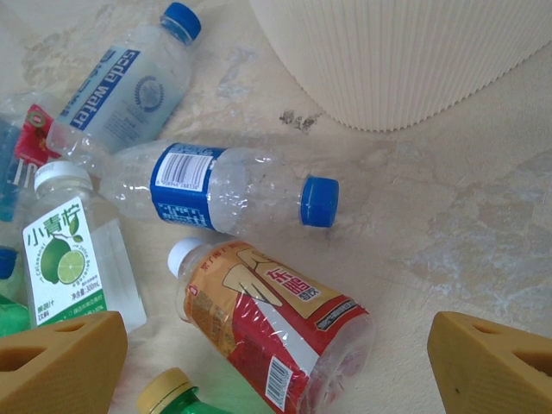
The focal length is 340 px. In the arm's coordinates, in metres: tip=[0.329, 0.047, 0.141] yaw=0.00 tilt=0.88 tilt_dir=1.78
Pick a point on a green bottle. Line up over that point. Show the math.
Green bottle: at (172, 392)
Going straight down, the gripper lands at: (310, 332)
Offset right in the image ≈ -0.081 m
Offset up in the image ≈ -0.030 m
Image right, in the arm's axes = (cos(yaw), sin(yaw)) = (cos(0.00), sin(0.00)) = (1.000, 0.000)
Image up, in the arm's axes = (-sin(yaw), cos(yaw)) = (0.000, 1.000)
Move = offset right × image right + offset up × image up = -0.081 × (1.000, 0.000) + (-0.030) × (0.000, 1.000) = (-0.081, -0.030) m
Target = tip + move = (0.329, 0.047) + (-0.081, -0.030) = (0.248, 0.017) m
Distance to move = √((-0.081)² + (-0.030)²) = 0.086 m
Lined up before moving (within 0.02 m)? 0.086 ≥ 0.02, so no
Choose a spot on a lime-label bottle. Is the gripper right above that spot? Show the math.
Lime-label bottle: at (73, 259)
Going straight down, the gripper lands at: (310, 332)
Offset right in the image ≈ -0.166 m
Offset up in the image ≈ 0.047 m
Image right, in the arm's axes = (cos(yaw), sin(yaw)) = (cos(0.00), sin(0.00)) = (1.000, 0.000)
Image up, in the arm's axes = (-sin(yaw), cos(yaw)) = (0.000, 1.000)
Move = offset right × image right + offset up × image up = -0.166 × (1.000, 0.000) + 0.047 × (0.000, 1.000) = (-0.166, 0.047) m
Target = tip + move = (0.329, 0.047) + (-0.166, 0.047) = (0.163, 0.094) m
Distance to move = √((-0.166)² + 0.047²) = 0.173 m
Lined up (within 0.02 m)? 0.173 ≥ 0.02, so no
